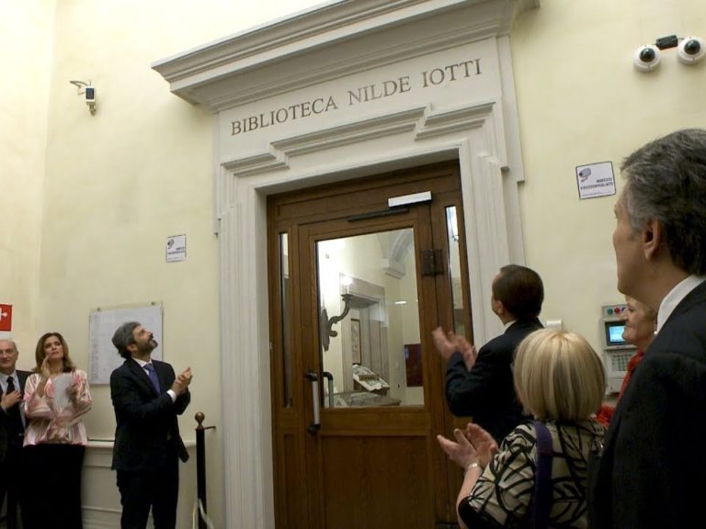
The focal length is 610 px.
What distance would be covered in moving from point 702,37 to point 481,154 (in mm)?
1294

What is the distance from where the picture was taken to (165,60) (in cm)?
436

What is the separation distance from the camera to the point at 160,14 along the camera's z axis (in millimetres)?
4944

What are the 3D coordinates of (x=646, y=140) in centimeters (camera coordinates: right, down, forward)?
(158, -67, 325)

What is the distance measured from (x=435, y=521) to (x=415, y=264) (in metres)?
1.54

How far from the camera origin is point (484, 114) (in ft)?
11.8

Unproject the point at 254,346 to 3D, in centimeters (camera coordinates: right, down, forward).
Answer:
(-66, 55, 408)

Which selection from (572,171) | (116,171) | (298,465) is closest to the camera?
(572,171)

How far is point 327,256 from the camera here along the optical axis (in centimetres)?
419

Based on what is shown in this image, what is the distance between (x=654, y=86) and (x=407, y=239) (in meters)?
1.64

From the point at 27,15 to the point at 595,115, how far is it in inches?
191

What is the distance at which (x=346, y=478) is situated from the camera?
153 inches

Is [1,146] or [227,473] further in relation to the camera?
[1,146]

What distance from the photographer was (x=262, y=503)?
3.92 meters

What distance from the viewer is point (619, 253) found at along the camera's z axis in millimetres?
1011

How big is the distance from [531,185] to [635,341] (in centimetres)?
160

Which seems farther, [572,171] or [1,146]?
[1,146]

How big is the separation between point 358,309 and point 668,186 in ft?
10.4

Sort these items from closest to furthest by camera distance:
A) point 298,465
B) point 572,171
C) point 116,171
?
point 572,171
point 298,465
point 116,171

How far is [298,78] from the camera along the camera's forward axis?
4175 mm

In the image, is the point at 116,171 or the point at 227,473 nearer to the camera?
the point at 227,473

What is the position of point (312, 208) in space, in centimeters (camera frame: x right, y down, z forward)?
(-29, -40, 428)

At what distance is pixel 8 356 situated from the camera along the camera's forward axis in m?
4.26
